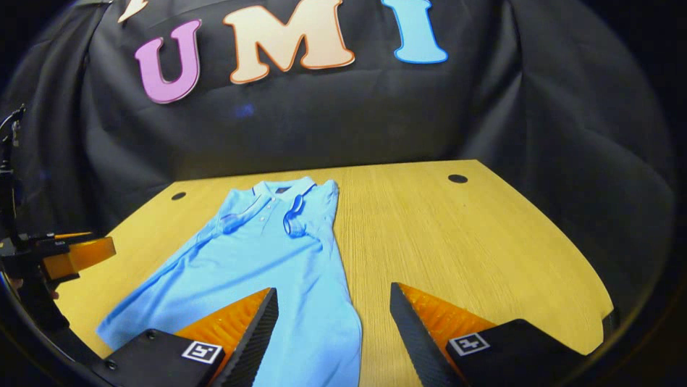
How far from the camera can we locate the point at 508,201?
0.439 metres

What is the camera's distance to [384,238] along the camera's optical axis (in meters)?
0.391

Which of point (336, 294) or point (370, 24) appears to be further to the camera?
point (370, 24)

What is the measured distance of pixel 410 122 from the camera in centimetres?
65.7

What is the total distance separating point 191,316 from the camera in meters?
0.243

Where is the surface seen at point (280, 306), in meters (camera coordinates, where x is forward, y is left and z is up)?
(0.275, 0.084, -0.177)

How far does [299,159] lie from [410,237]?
1.517 feet

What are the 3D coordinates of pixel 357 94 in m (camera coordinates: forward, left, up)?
(0.605, -0.045, 0.319)

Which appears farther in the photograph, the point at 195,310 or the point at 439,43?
the point at 439,43

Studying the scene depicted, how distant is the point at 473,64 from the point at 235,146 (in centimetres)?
84.7

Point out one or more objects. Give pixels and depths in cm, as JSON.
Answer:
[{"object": "shirt", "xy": [271, 265], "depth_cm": 35.0}]

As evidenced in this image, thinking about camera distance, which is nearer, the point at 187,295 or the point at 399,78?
the point at 187,295

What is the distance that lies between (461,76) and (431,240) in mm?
599

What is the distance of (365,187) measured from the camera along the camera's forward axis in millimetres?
579

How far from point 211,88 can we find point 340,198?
1.736ft

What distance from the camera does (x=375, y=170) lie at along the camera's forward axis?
0.673 metres

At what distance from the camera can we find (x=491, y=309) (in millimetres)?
222

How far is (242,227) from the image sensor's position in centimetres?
45.0
